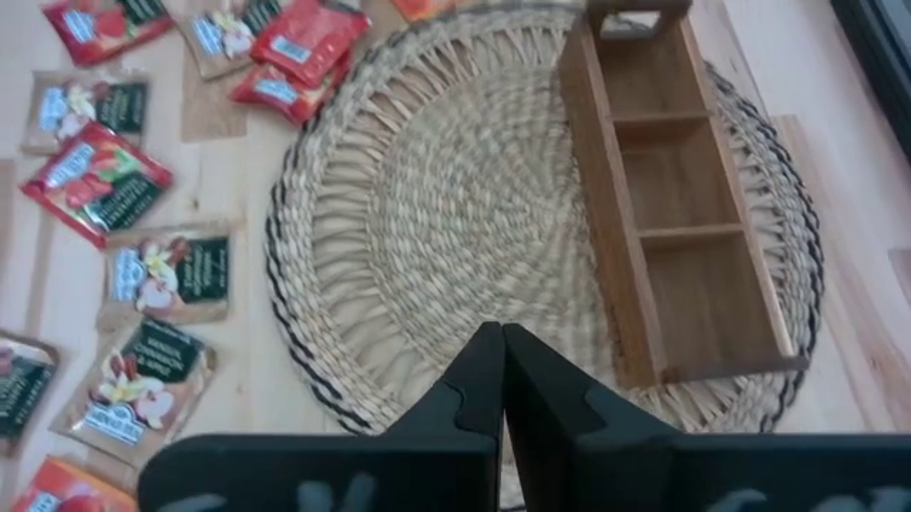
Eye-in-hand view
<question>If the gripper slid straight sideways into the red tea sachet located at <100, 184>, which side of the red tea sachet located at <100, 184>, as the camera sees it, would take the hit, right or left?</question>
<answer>right</answer>
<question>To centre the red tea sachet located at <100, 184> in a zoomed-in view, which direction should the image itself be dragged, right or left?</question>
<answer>right</answer>
